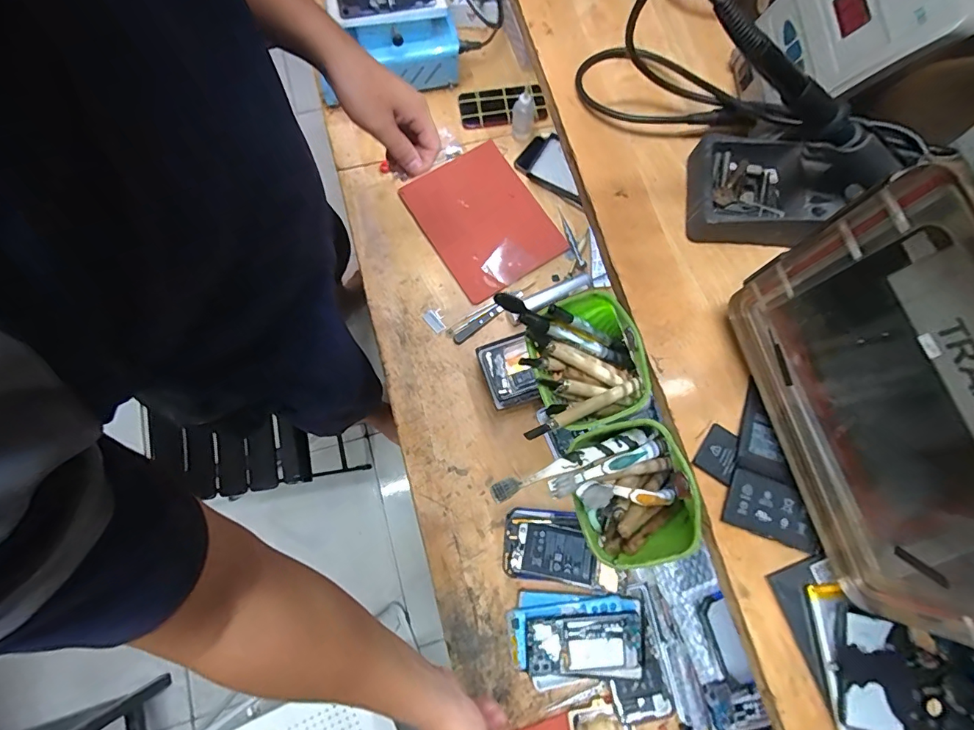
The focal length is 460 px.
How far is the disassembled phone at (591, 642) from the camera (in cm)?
62.1
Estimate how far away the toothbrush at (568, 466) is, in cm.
36.5
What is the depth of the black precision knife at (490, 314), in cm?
77.0
